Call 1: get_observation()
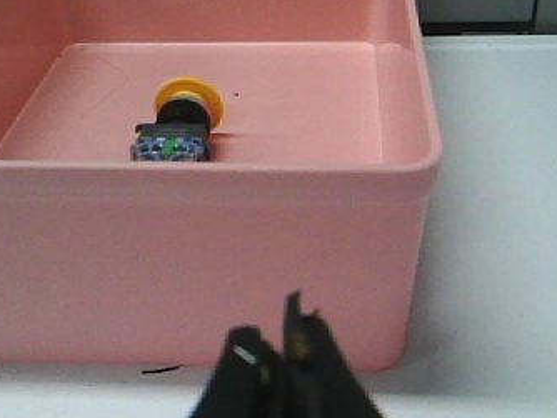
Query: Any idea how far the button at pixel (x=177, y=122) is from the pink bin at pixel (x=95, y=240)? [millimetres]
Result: about 151 millimetres
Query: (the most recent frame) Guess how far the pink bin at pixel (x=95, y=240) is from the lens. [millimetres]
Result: about 282 millimetres
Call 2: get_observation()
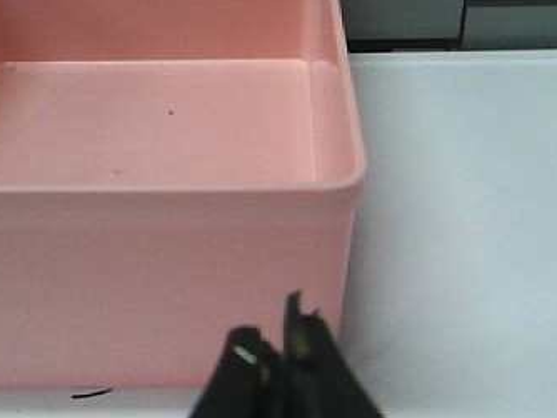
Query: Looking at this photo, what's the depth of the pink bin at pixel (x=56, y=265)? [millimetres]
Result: about 279 millimetres
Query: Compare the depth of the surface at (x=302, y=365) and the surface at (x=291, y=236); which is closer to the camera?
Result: the surface at (x=302, y=365)
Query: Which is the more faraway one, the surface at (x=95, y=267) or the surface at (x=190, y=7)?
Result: the surface at (x=190, y=7)
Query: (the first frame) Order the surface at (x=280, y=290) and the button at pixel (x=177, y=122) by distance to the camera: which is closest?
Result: the surface at (x=280, y=290)
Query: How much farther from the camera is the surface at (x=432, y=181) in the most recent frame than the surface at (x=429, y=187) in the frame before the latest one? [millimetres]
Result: 183 millimetres
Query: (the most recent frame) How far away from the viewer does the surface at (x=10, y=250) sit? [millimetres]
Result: about 275 millimetres
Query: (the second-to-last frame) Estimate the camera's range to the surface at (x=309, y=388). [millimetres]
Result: about 94 millimetres
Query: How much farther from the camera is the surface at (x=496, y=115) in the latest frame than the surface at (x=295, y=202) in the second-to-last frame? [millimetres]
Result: 238 millimetres
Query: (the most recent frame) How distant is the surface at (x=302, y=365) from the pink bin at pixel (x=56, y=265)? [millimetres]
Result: about 196 millimetres
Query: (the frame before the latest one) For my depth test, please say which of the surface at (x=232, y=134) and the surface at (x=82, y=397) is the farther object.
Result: the surface at (x=232, y=134)
